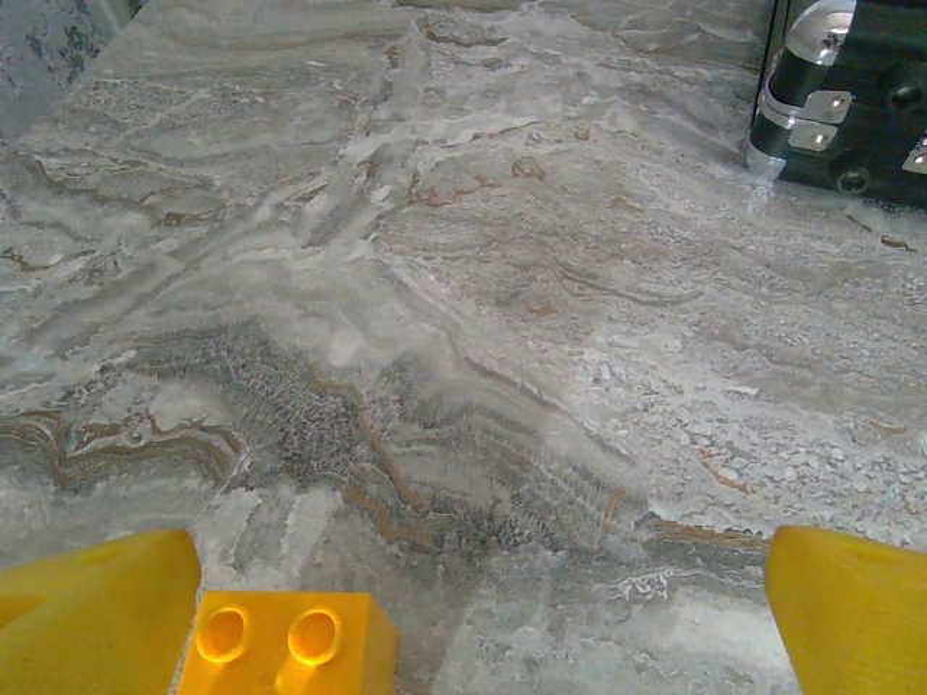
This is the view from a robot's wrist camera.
**Please report the left/right offset of the silver corner fitting at (821, 32) from the gripper.**
Right 11.0 cm.

**to point at the orange-yellow brick at (286, 645) how must the gripper move in left right and up down**
Left 3.4 cm, down 1.8 cm.

**Compute the lateral displacement of the black case at (869, 145) from the center of the fingertips.**
Right 13.6 cm.

**Would the silver corner fitting at (821, 32) remain out ahead of the end effector after it moves 6.5 cm forward?**
Yes.

**What vertical offset, in the gripper frame, lies between the silver corner fitting at (821, 32) and the gripper's approach axis?**
Up 8.5 cm.

**The black case at (869, 145): how far above or below the gripper axis, as the wrist camera sees it?**
Up 5.1 cm.

